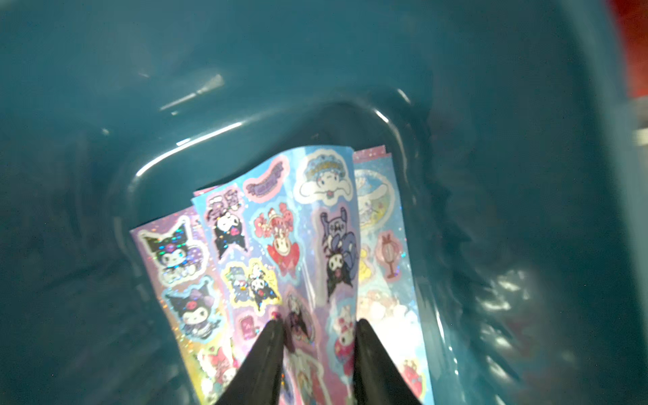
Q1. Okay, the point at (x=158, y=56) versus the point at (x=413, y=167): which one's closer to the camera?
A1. the point at (x=158, y=56)

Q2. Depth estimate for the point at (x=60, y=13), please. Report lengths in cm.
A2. 4.4 cm

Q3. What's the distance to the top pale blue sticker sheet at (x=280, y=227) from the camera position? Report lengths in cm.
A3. 8.5 cm

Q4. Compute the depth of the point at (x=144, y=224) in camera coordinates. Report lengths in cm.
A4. 10.4 cm

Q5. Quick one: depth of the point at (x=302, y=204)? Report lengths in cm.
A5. 7.6 cm

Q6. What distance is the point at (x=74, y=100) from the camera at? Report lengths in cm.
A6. 6.1 cm

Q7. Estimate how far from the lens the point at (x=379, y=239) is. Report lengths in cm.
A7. 9.8 cm

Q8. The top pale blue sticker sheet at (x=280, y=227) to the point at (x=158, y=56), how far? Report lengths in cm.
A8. 5.9 cm

